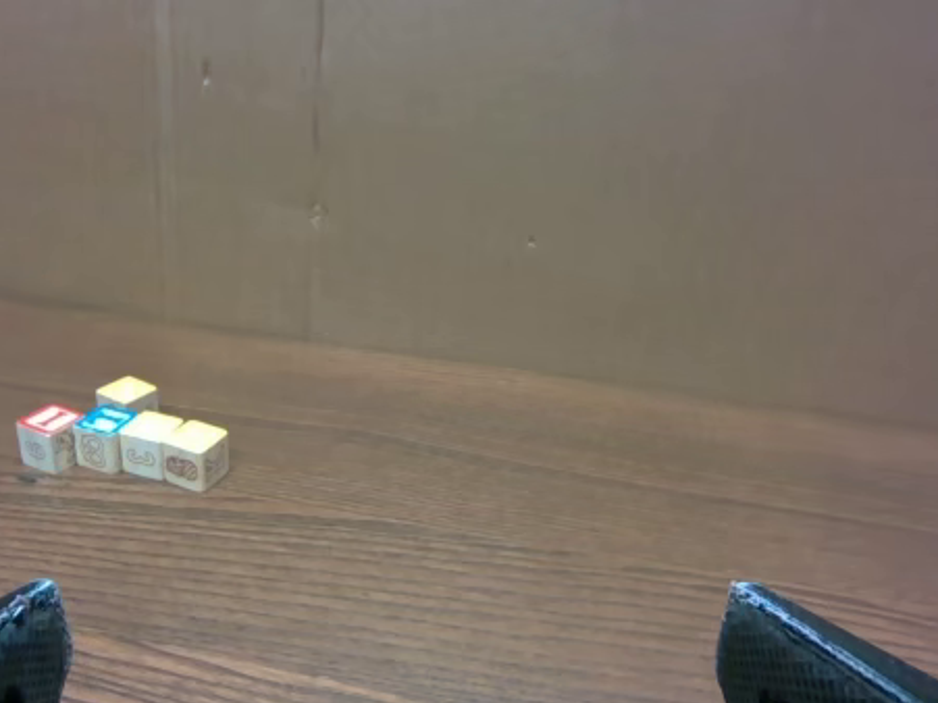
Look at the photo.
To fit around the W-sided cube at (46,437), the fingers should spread 3 cm.
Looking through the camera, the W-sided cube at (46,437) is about 42 cm away.
